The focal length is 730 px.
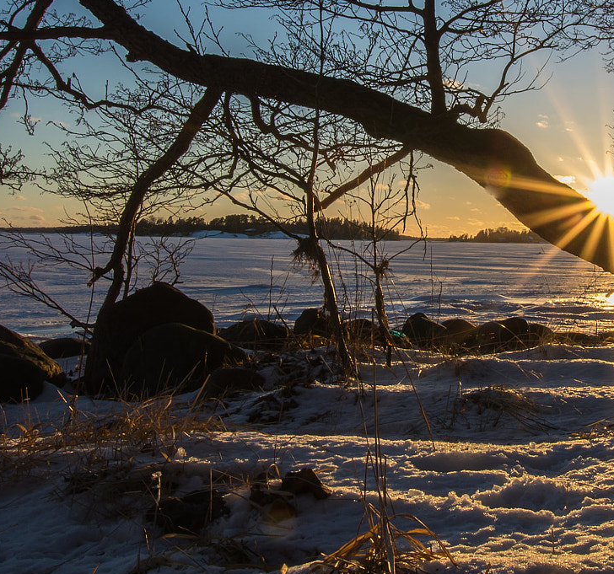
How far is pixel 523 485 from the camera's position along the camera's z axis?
2420 mm

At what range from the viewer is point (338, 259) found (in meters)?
4.76

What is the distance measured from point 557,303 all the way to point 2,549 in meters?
12.3

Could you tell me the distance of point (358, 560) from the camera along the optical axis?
176 cm

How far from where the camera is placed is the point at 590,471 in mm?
2644

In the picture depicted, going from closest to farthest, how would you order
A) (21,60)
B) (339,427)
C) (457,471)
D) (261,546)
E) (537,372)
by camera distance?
(261,546), (457,471), (339,427), (537,372), (21,60)

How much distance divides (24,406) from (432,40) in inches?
138

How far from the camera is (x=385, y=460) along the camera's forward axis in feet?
8.94

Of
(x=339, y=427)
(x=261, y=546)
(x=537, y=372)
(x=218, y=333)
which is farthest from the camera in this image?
(x=218, y=333)

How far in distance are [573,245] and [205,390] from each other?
9.50 feet

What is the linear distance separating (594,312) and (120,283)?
8.81 m

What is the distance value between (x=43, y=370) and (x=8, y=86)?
236 cm

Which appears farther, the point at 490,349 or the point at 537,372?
the point at 490,349

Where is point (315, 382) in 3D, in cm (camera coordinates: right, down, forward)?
(3, 53, 428)

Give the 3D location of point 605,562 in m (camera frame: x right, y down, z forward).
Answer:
(0.66, 0.62, 1.87)

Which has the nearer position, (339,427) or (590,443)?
(590,443)

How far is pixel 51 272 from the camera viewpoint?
1632 cm

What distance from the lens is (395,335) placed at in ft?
20.6

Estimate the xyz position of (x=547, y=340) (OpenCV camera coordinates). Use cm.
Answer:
(197, 41, 662)

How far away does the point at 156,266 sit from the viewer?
5280 millimetres

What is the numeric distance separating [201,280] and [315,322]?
9258 mm

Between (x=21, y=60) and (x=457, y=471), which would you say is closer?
(x=457, y=471)

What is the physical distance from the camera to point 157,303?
209 inches
